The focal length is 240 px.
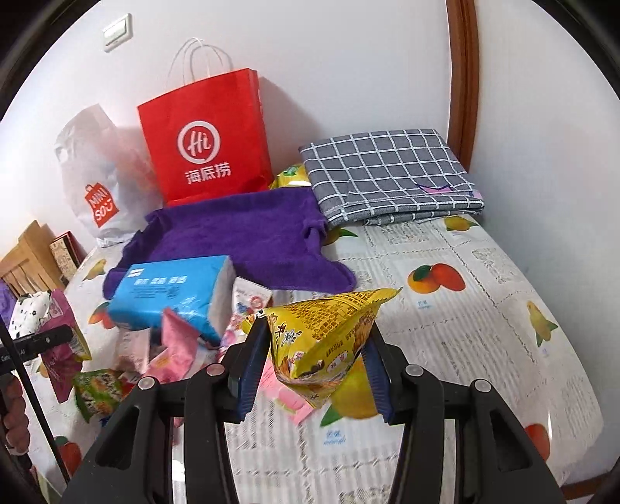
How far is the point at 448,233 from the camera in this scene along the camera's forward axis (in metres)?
0.35

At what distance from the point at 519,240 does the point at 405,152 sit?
1.048 ft

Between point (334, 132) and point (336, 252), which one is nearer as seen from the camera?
point (336, 252)

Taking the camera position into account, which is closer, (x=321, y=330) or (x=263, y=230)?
(x=321, y=330)

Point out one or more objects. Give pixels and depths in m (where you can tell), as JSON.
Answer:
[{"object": "green pack", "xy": [97, 392]}, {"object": "yellow pack", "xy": [329, 333], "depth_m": 0.083}, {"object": "folded checked cloth", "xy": [388, 175], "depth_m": 0.424}]

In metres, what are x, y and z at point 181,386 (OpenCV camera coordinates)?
(-0.048, 0.044, 0.068)

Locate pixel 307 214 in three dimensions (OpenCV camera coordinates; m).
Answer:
(-0.013, -0.076, 0.365)

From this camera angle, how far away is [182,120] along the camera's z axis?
0.32 metres

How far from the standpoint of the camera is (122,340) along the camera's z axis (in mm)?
189

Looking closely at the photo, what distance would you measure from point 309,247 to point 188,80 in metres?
0.46

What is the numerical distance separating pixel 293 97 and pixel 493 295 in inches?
20.06

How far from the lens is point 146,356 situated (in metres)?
0.18

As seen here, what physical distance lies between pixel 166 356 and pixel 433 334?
26.3 centimetres

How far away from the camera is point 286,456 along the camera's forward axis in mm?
143

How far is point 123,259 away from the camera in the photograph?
30.7 cm

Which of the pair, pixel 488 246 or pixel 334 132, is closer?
pixel 488 246

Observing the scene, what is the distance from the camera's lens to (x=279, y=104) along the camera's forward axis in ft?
1.39

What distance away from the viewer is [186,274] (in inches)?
8.98
